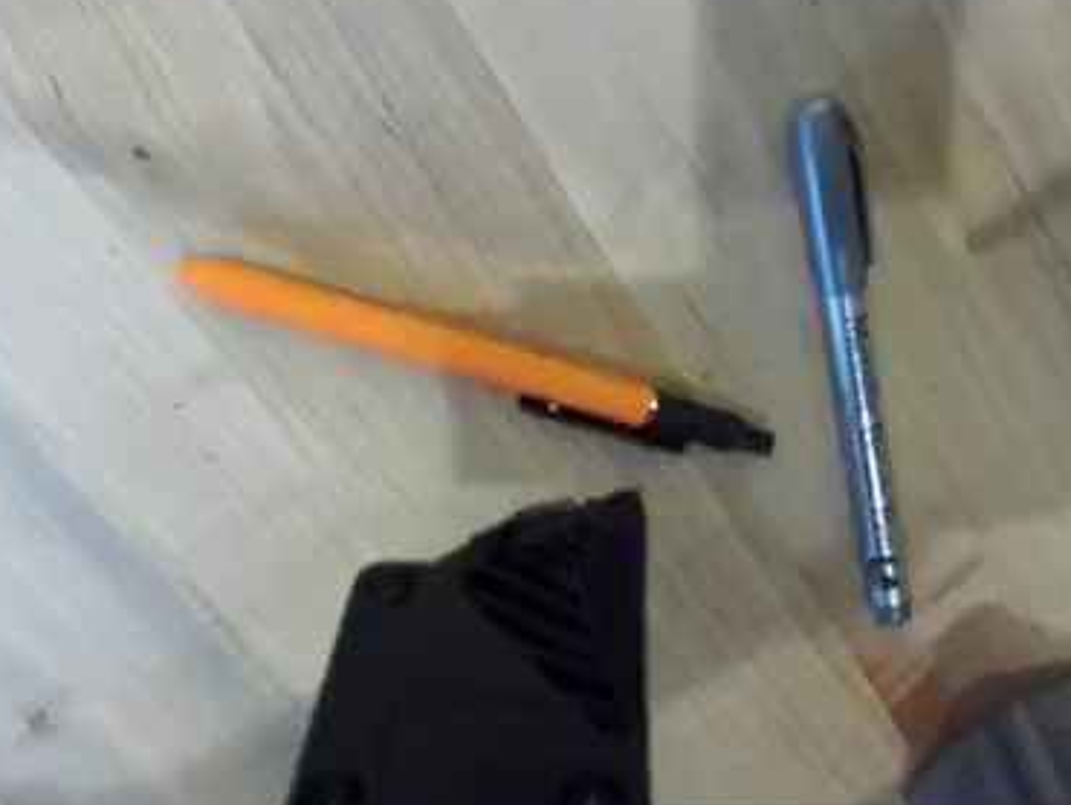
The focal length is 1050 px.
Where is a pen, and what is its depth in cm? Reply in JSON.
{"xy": [574, 392], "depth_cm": 25.6}
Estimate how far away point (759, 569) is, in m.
0.290
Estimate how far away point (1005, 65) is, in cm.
24.2
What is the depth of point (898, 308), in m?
0.263
